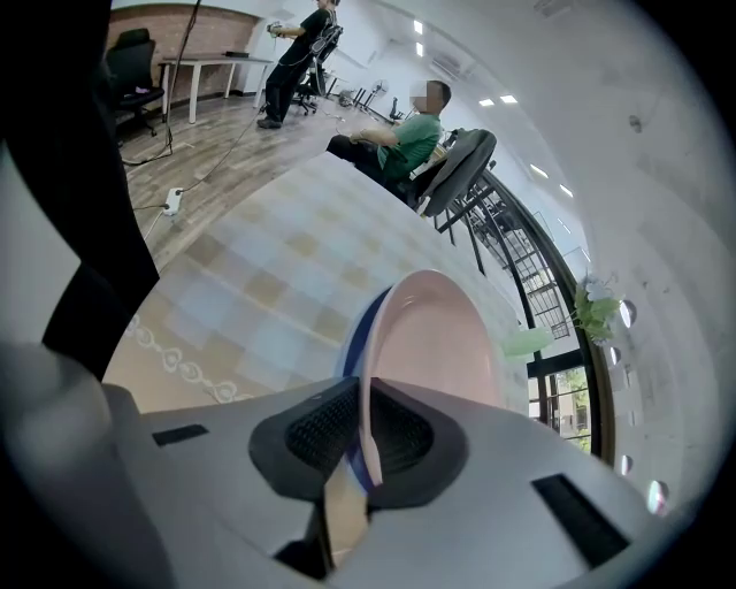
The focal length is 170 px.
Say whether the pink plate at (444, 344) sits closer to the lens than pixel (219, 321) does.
No
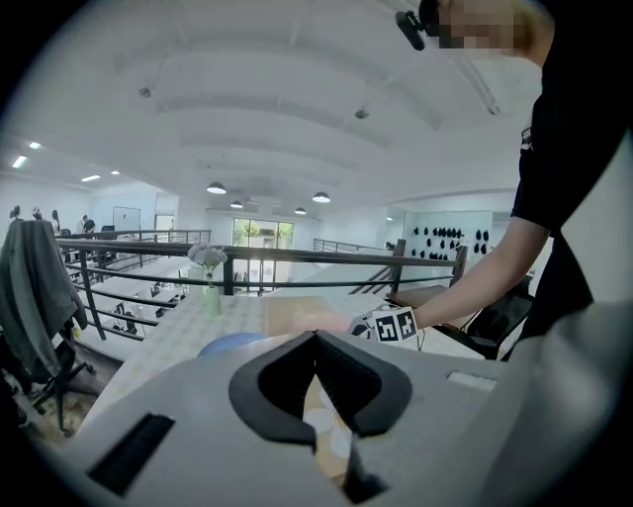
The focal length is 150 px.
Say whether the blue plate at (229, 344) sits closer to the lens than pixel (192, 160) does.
Yes
